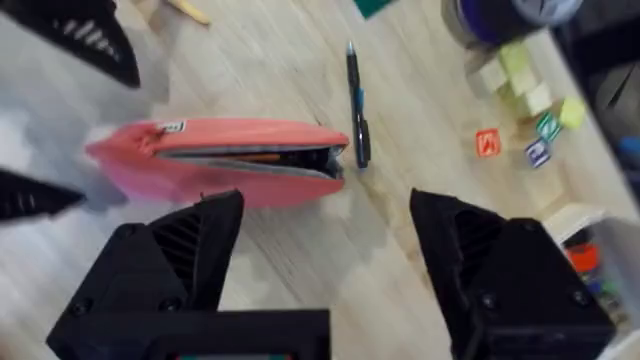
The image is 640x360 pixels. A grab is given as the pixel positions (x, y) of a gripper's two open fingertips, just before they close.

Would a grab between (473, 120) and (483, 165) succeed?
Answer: Yes

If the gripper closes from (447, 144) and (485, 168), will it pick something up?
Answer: No

